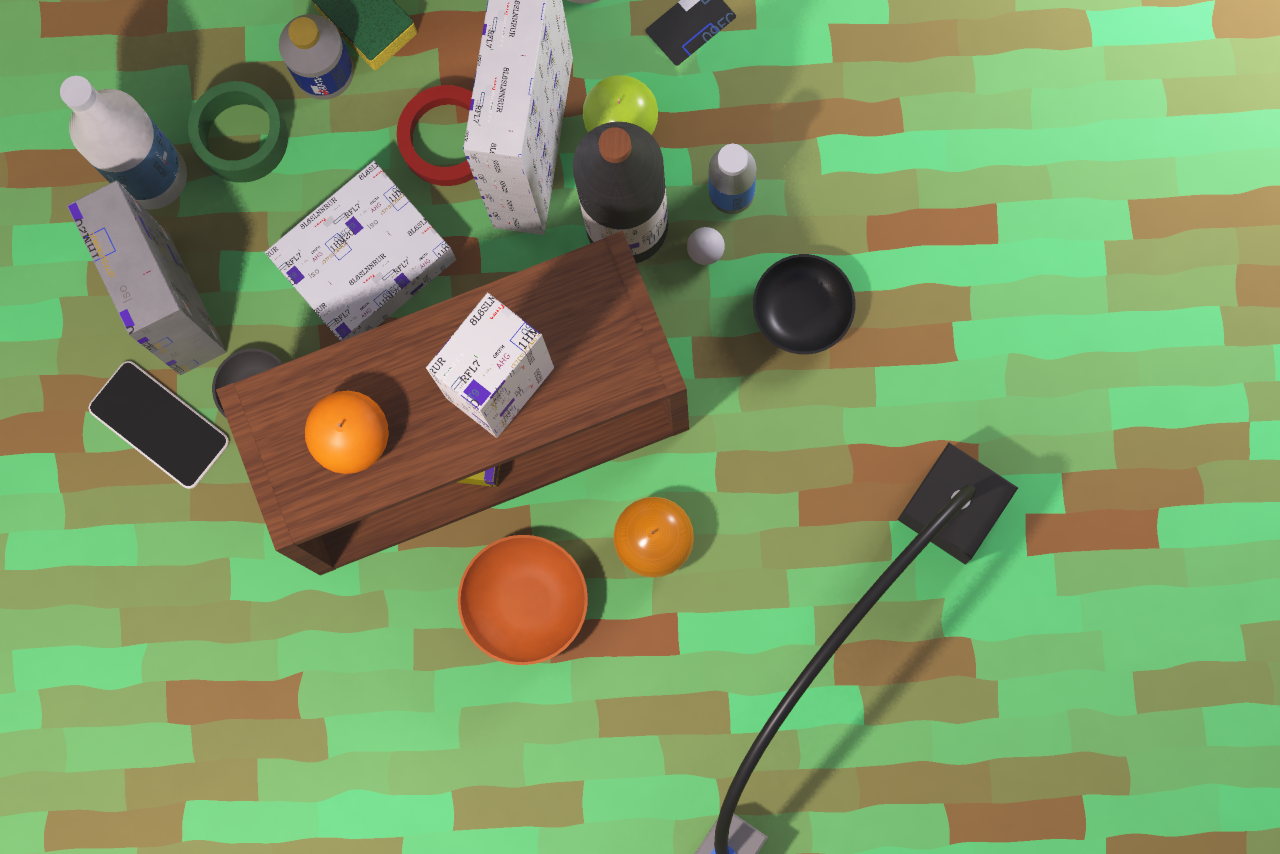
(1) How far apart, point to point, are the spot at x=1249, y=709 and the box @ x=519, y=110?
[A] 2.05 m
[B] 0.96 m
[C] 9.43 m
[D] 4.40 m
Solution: B
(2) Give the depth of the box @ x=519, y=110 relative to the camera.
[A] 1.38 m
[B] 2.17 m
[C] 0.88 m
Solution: B
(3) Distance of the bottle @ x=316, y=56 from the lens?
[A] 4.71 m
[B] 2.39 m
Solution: B
